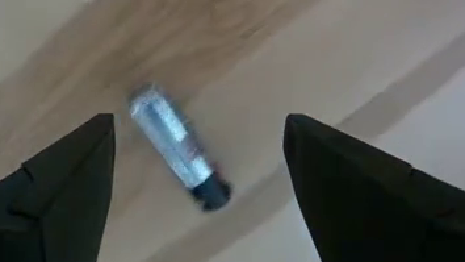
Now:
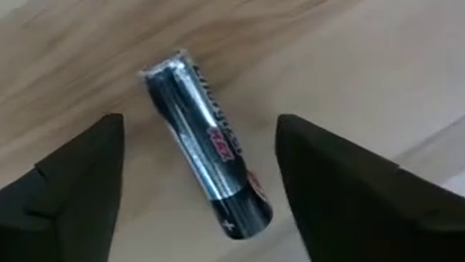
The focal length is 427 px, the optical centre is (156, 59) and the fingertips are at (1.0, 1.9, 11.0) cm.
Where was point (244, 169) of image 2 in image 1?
[208, 163]
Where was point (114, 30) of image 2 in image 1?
[100, 71]
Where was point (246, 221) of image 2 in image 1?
[213, 199]
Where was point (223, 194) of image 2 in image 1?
[195, 183]
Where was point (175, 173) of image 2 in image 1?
[157, 168]
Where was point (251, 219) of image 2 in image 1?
[217, 197]
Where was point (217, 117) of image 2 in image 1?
[185, 130]
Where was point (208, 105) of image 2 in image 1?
[177, 123]
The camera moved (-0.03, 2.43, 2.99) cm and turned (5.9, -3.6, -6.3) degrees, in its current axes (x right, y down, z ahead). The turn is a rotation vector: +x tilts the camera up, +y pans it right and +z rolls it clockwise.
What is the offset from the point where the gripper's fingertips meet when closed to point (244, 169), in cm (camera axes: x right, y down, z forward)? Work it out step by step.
Match in image 1: (208, 163)
Lens distortion: small
Without the rotation = (208, 163) rotated by (-5.9, 3.6, 6.3) degrees = (223, 219)
Parallax in y = 219 - 169 = 50 px
Pixels from centre = 219 - 59 = 160 px
Depth = (focal length * move down - pixels from centre * move ahead) / parallax = (427 * 2.43 - 160 * 2.99) / 50 = (1037.61 - 478.4) / 50 = 559.21 / 50 = 11.2 cm
Right of the camera = (x - centre x) * depth / focal length = (244 - 156) * 11.2 / 427 = 2.3 cm
Down from the camera = (y - centre y) * depth / focal length = (169 - 59) * 11.2 / 427 = 2.9 cm
From the fingertips = (right, down, depth) - fingertips = (2.3, 2.9, 11.2) - (1.0, 1.9, 11.0) = (1.3, 1.0, 0.2) cm
Is that point where the fingertips would close? maybe
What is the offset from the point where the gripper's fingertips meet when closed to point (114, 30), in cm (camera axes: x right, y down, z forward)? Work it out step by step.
Match in image 1: (100, 71)
Lens distortion: small
Without the rotation = (100, 71) rotated by (-5.9, 3.6, 6.3) degrees = (123, 110)
Parallax in y = 110 - 30 = 80 px
Pixels from centre = 110 - 59 = 51 px
Depth = (focal length * move down - pixels from centre * move ahead) / parallax = (427 * 2.43 - 51 * 2.99) / 80 = (1037.61 - 152.49) / 80 = 885.12 / 80 = 11.1 cm
Right of the camera = (x - centre x) * depth / focal length = (114 - 156) * 11.1 / 427 = -1.1 cm
Down from the camera = (y - centre y) * depth / focal length = (30 - 59) * 11.1 / 427 = -0.8 cm
From the fingertips = (right, down, depth) - fingertips = (-1.1, -0.8, 11.1) - (1.0, 1.9, 11.0) = (-2.1, -2.7, 0.1) cm
Is that point where the fingertips would close? no
